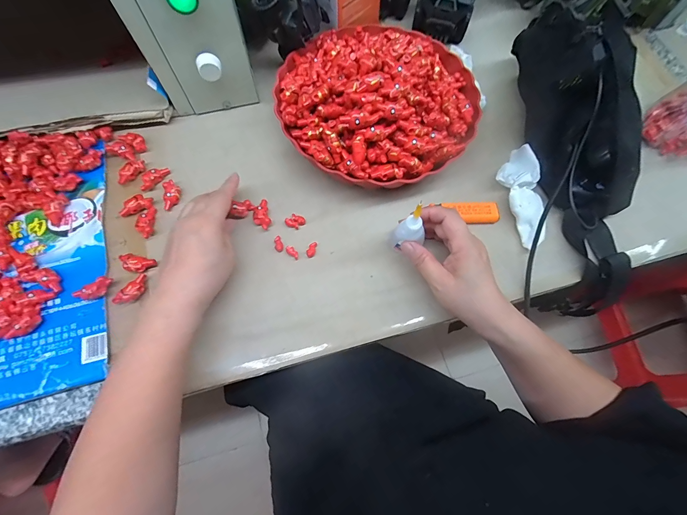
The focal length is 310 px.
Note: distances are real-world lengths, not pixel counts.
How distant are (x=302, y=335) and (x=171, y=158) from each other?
0.278 metres

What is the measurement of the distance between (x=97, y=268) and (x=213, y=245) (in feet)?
0.495

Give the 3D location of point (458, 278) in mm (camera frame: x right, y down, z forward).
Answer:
(106, 19, 291)

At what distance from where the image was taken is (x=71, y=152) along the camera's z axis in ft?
1.226

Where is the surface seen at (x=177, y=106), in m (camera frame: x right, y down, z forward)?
(-0.214, -0.195, 0.407)

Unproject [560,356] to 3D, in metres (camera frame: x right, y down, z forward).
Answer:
(0.212, 0.097, 0.307)

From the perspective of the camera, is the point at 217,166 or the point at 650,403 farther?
the point at 217,166

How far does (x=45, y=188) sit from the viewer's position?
1.191 ft

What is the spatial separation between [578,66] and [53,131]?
60.5 centimetres

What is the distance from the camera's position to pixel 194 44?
33.7cm

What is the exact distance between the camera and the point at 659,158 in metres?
0.415

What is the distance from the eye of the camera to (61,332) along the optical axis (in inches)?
12.50

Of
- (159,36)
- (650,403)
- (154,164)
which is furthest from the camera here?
(154,164)

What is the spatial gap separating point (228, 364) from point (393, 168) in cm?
26.2

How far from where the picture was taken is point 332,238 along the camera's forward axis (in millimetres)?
360

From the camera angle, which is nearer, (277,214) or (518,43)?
(277,214)

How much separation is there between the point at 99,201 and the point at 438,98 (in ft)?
1.342

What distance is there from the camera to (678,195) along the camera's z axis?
1.375 feet

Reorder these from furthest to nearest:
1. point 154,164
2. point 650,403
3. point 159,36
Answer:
point 154,164 > point 159,36 > point 650,403

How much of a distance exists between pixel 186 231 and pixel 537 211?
379 millimetres

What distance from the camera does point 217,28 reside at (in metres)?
0.328

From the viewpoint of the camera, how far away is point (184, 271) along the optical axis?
28.0 cm

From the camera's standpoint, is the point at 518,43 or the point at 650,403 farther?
the point at 518,43
